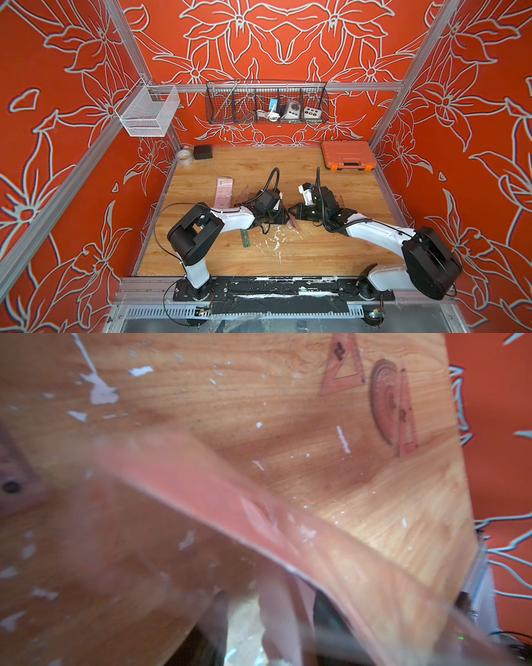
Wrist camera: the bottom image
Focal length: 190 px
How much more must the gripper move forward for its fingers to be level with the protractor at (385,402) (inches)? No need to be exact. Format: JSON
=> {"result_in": 7}
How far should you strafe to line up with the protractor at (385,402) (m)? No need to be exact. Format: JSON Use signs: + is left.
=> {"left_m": -0.14}
